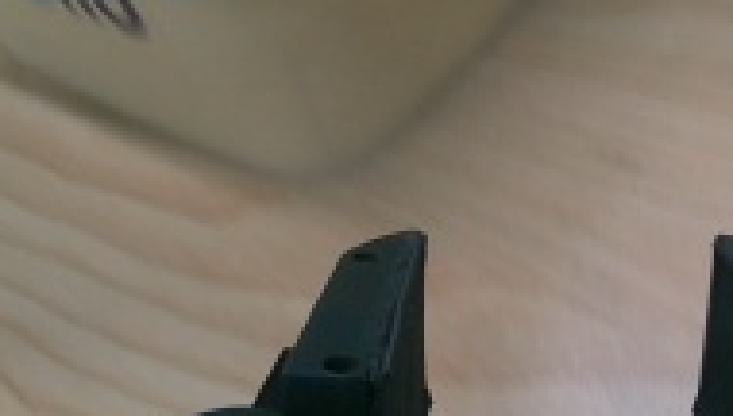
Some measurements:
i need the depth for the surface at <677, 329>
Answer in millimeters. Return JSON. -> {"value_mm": 153}
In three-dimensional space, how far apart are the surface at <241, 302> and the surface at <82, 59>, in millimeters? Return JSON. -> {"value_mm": 80}
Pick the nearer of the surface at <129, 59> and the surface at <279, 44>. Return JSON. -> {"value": "surface at <279, 44>"}
